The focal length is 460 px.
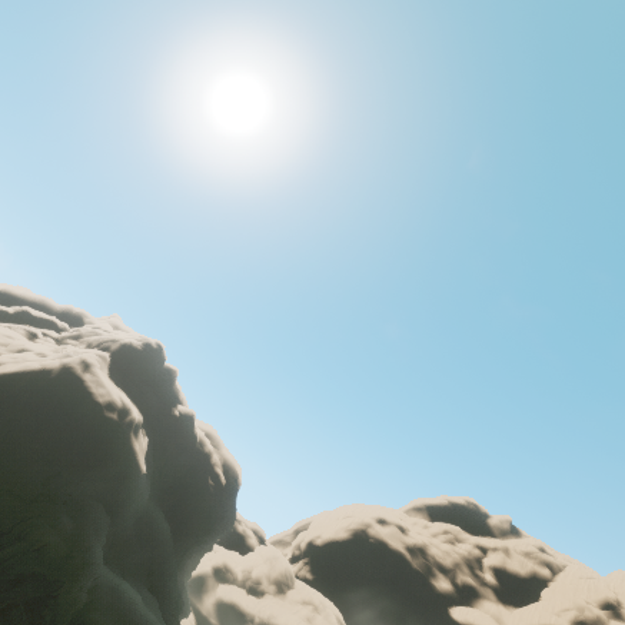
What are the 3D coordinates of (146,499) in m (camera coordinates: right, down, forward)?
(-18.49, 20.44, 50.63)

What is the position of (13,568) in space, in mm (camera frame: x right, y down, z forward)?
(-21040, 17820, 31866)

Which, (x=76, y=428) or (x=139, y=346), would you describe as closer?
(x=76, y=428)

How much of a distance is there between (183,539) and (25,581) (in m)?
26.9

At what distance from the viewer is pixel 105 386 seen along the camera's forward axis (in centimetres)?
4508

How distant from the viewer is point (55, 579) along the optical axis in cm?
3377

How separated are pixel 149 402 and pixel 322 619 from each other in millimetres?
51851

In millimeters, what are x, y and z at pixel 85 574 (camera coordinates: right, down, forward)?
(-18001, 20392, 36195)

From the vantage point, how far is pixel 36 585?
106ft

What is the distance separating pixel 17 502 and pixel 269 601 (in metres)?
61.0

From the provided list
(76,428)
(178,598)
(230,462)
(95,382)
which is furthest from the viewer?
(230,462)

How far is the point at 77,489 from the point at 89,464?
3.07m

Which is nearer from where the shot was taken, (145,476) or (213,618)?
(145,476)

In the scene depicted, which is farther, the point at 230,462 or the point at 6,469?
the point at 230,462

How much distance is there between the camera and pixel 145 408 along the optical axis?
55174mm

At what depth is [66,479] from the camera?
39043 mm

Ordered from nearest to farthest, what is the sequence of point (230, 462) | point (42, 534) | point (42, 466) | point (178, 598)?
point (42, 534), point (42, 466), point (178, 598), point (230, 462)

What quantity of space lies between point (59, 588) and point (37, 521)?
5.14 m

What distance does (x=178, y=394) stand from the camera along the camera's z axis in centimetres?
6657

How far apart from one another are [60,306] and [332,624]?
68.2 m

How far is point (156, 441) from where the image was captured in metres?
57.4

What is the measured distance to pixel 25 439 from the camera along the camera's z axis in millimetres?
36944

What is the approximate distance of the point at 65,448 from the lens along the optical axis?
38.4 m
